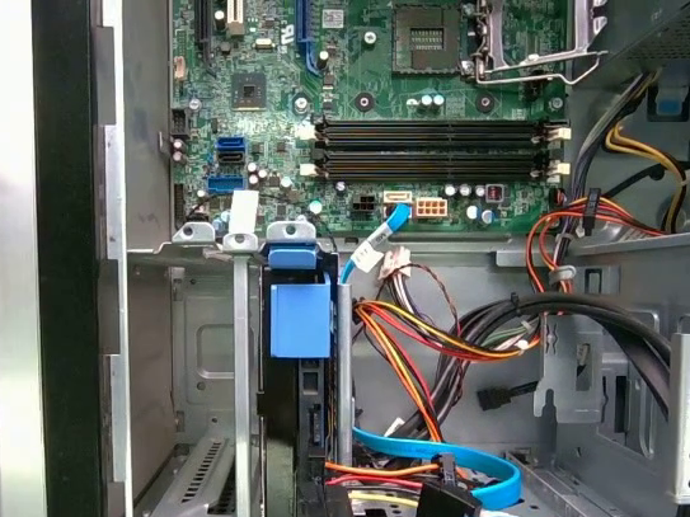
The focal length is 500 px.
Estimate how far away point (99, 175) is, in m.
0.165
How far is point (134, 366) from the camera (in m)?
0.251
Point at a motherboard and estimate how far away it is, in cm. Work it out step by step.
Position in the image: (347, 108)
Edge pixels: (172, 118), (563, 118)
Size in pixels = 563 - 172 = 391 px
True size ~ 24.4 cm
Depth = focal length * true size / size in pixels = 500 * 24.4 / 391 = 31.2 cm
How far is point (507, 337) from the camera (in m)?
0.312
